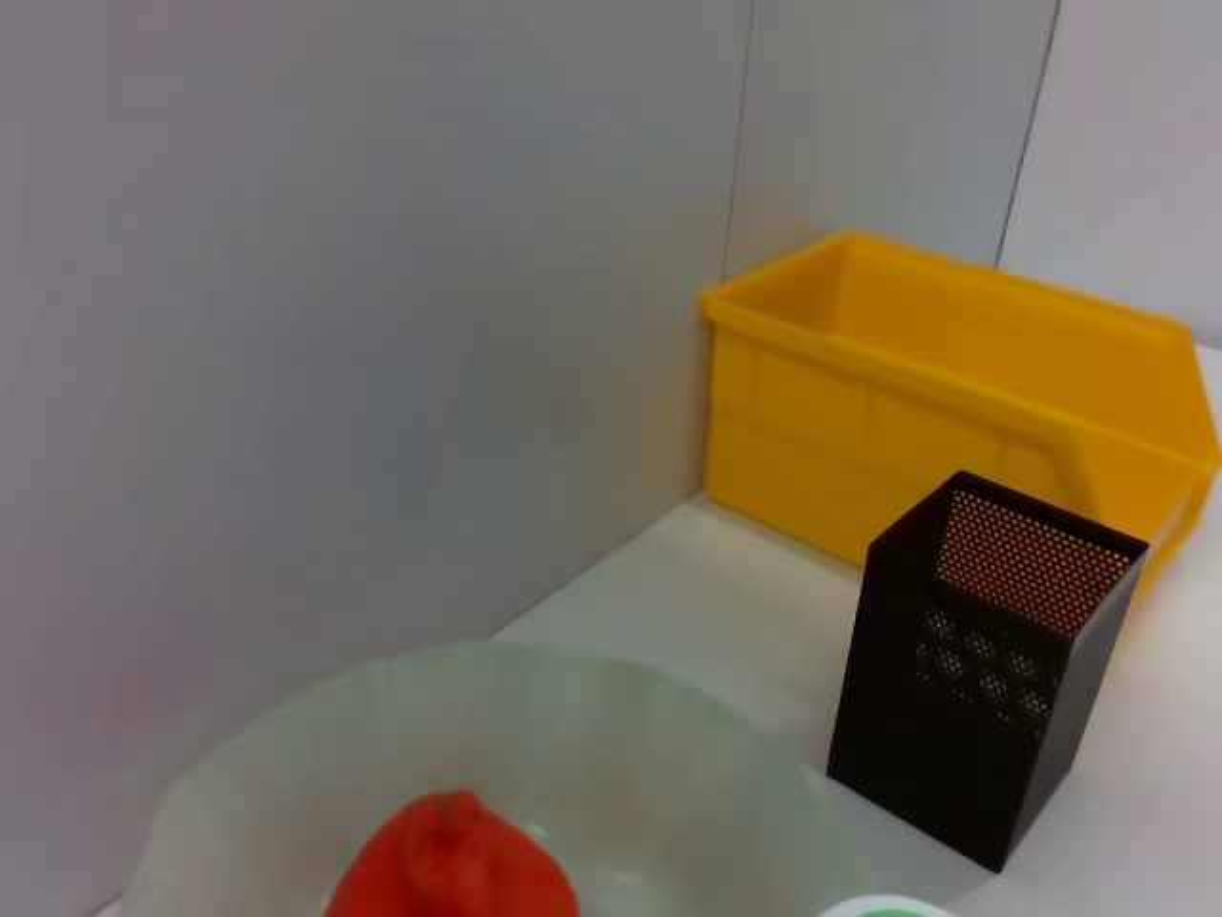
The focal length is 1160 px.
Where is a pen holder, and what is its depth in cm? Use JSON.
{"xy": [930, 715], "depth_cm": 41.0}
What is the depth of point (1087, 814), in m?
0.45
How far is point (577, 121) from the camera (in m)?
0.44
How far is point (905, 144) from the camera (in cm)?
68.7
